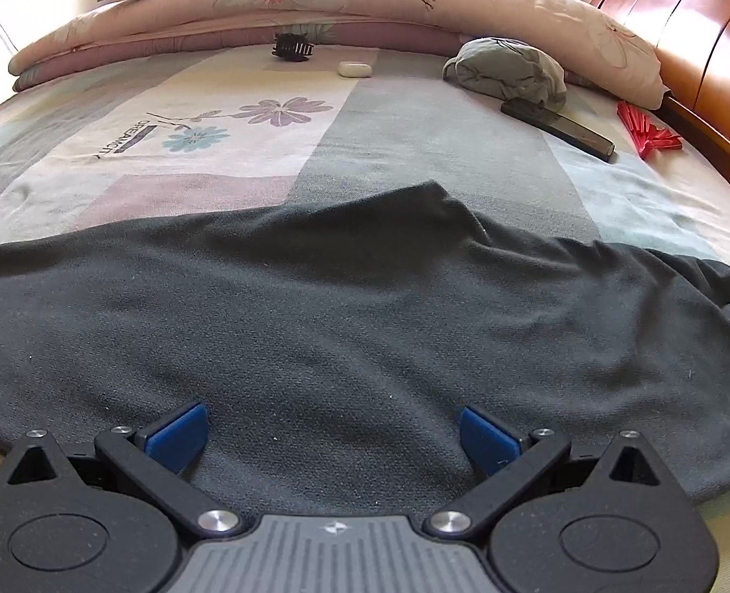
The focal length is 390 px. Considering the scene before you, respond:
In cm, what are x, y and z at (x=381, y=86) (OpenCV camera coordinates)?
(2.7, -29.1, 49.2)

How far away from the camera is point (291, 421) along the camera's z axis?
0.480 feet

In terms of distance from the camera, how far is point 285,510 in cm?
12.1

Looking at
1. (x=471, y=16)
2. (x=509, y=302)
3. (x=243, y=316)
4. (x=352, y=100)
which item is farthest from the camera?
(x=471, y=16)

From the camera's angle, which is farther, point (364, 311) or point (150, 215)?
point (150, 215)

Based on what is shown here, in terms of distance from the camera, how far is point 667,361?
0.177 m

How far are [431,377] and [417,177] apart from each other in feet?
0.618

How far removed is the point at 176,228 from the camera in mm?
213

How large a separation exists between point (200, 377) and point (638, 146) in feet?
2.091

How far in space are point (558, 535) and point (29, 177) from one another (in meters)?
0.509

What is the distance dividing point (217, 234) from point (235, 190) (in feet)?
0.271

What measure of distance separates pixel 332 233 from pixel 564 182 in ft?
0.809

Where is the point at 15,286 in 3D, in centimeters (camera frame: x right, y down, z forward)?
(-22.7, -1.0, 18.1)

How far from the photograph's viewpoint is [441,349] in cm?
17.6

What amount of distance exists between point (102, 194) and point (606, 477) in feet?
1.228

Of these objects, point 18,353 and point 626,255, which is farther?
point 626,255

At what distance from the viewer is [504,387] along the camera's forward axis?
164 mm

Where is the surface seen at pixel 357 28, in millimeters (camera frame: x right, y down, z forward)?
(-4, -573, 700)

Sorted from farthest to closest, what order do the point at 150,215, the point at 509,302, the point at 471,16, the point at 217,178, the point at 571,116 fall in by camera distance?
the point at 471,16, the point at 571,116, the point at 217,178, the point at 150,215, the point at 509,302

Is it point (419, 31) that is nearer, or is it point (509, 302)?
point (509, 302)

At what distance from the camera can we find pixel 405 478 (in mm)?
133

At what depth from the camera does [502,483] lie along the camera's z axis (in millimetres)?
68

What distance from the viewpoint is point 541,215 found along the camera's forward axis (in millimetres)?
279
